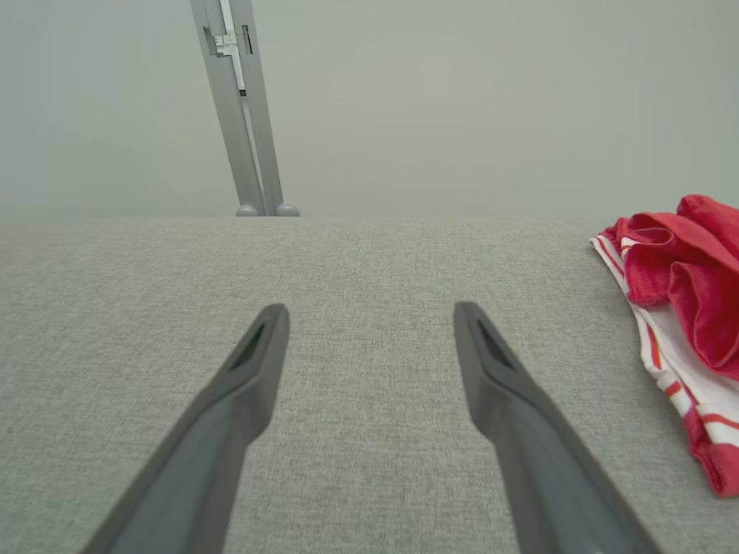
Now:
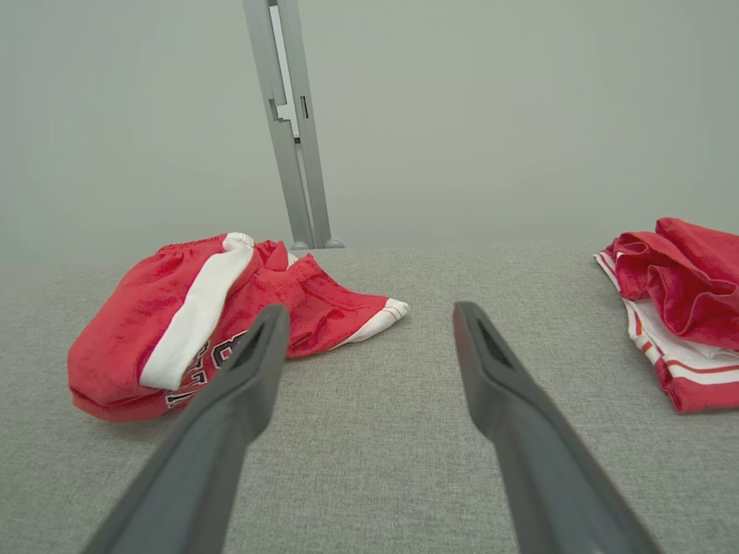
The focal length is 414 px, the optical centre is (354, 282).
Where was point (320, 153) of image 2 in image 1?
[267, 96]
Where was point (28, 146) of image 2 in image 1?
out of view
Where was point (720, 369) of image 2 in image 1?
out of view
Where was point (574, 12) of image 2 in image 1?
out of view
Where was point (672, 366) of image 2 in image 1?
[711, 422]
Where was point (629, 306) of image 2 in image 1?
[639, 315]
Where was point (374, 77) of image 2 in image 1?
[332, 4]
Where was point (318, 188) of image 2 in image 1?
[267, 142]
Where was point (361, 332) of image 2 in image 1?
hidden
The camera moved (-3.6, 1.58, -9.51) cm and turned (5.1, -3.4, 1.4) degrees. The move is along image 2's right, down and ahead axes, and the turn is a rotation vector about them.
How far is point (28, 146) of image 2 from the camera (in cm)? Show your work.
Match in image 1: out of view, so can't triangulate
Estimated depth ≈ 78.7 cm
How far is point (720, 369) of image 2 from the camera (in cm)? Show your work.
Match in image 1: out of view, so can't triangulate
Estimated depth ≈ 24.3 cm
